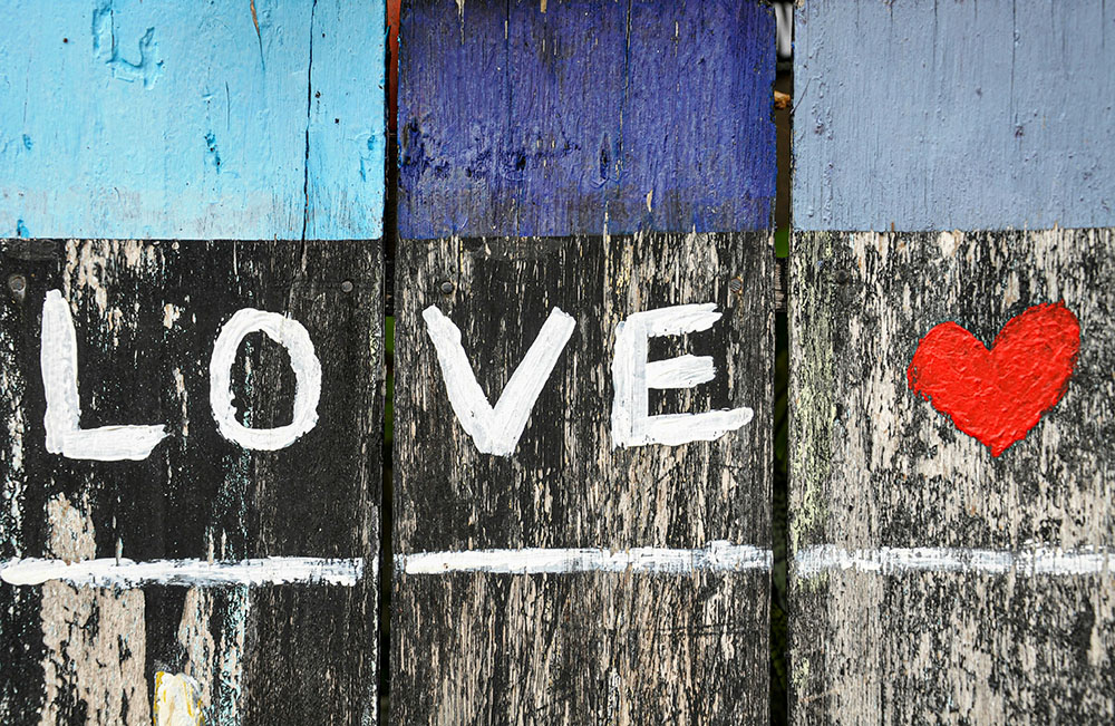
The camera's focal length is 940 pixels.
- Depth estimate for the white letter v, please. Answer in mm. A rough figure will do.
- 351 millimetres
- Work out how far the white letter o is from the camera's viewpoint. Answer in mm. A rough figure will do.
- 348 millimetres
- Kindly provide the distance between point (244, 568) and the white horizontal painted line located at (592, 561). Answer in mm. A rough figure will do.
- 130 millimetres
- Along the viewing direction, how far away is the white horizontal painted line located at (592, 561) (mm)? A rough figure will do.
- 352 millimetres
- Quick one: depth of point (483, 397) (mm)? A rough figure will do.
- 351 millimetres
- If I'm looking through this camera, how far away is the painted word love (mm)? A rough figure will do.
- 350 millimetres
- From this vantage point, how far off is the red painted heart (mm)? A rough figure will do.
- 349 millimetres
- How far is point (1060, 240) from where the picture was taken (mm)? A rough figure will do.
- 349 millimetres
